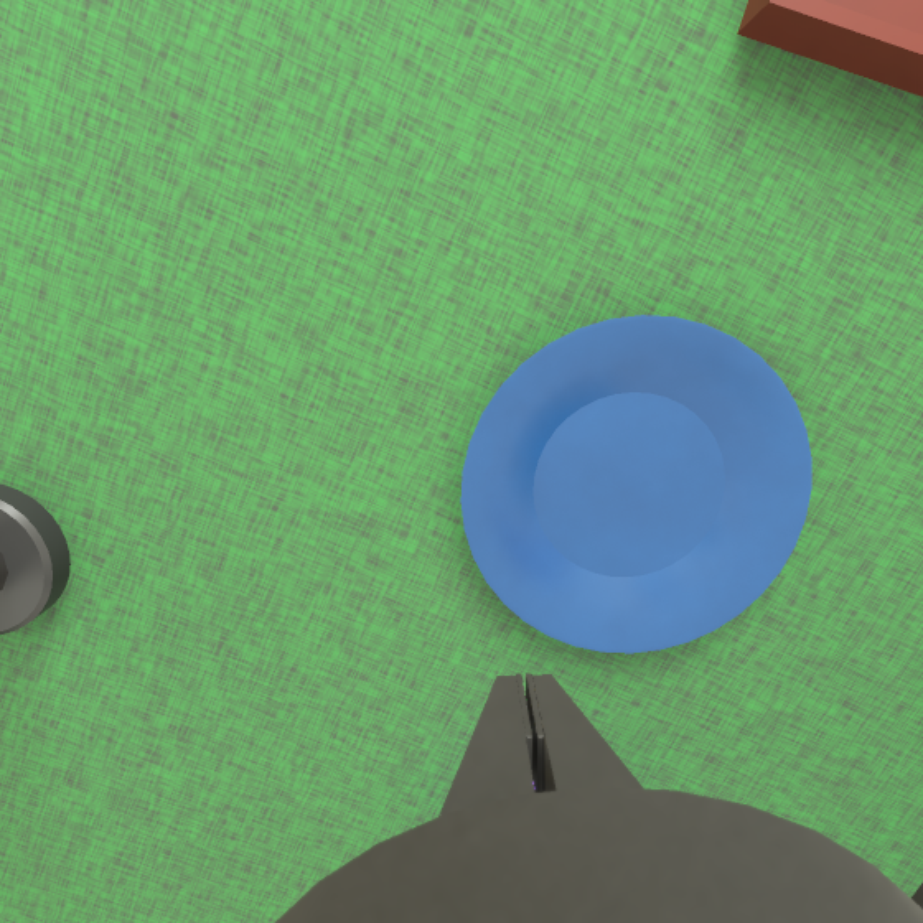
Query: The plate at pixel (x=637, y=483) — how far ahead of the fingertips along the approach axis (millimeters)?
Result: Around 242 millimeters forward.
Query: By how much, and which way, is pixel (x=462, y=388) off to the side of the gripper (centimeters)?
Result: Approximately 1.2 centimeters left.
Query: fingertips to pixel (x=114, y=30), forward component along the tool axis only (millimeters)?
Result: Still 242 millimeters.
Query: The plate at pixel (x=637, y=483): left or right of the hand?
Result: Easy: right.
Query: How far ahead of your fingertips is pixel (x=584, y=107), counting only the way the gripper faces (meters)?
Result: 0.244 meters forward.
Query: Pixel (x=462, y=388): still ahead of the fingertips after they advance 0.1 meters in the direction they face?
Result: Yes
